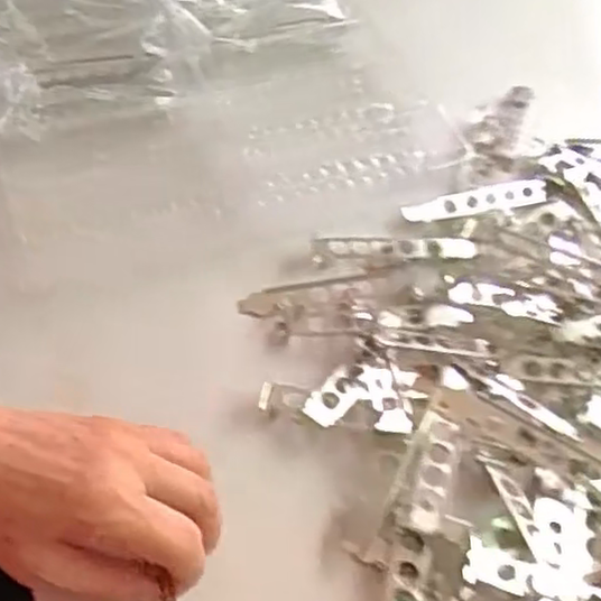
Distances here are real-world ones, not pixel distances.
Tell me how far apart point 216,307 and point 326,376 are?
0.278 ft

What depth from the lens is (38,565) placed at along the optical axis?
1.083 ft

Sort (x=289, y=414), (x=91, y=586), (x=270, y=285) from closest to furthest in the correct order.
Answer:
(x=91, y=586) < (x=289, y=414) < (x=270, y=285)

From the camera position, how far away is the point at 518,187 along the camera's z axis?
0.596 meters

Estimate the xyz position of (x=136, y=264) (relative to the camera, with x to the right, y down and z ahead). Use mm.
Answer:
(-109, -24, 488)

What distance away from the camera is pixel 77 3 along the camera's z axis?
599mm

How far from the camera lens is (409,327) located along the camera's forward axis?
1.644ft

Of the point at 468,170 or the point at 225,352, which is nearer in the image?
the point at 225,352

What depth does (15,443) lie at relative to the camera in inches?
13.19

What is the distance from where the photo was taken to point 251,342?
490mm

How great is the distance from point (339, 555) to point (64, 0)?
47.9 centimetres

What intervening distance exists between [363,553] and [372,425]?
0.245 ft

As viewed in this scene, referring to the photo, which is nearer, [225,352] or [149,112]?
[225,352]

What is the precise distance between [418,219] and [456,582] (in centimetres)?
26.0

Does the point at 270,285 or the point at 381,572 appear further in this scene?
the point at 270,285

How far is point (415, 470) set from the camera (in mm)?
440

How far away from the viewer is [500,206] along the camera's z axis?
58.4 cm

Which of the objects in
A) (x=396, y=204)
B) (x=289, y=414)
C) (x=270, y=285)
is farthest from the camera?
(x=396, y=204)

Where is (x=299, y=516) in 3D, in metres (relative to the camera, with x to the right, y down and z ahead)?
(-0.001, 0.120, 0.422)

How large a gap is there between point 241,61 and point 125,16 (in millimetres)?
102

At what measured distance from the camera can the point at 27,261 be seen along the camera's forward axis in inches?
18.70

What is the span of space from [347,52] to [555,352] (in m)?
0.314

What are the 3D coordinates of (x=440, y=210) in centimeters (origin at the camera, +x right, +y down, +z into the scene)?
(9.8, -6.5, 56.9)
